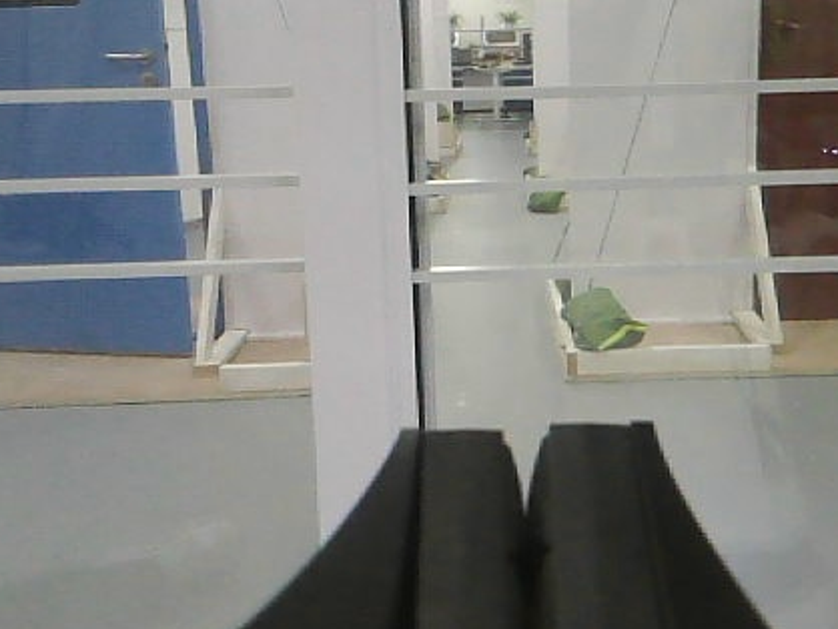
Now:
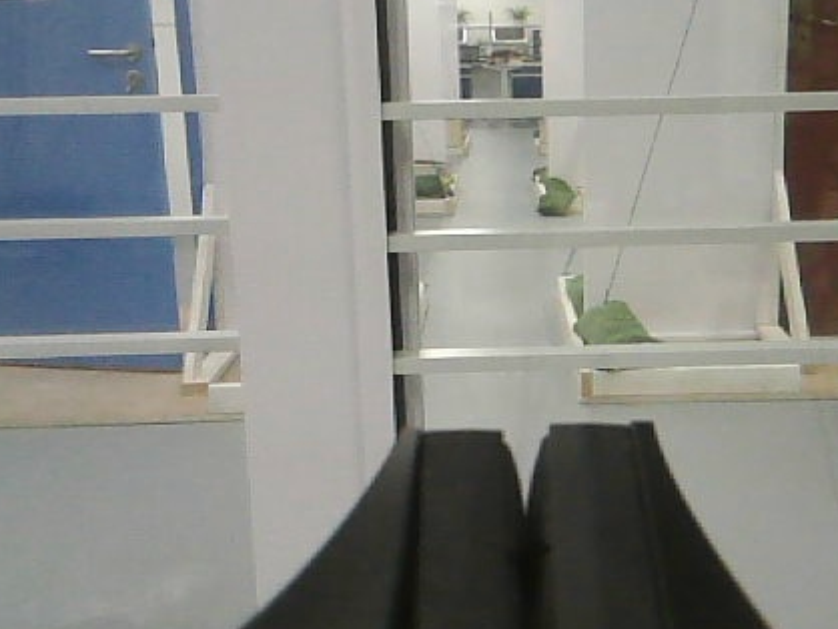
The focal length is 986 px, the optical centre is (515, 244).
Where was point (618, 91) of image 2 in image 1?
[606, 99]
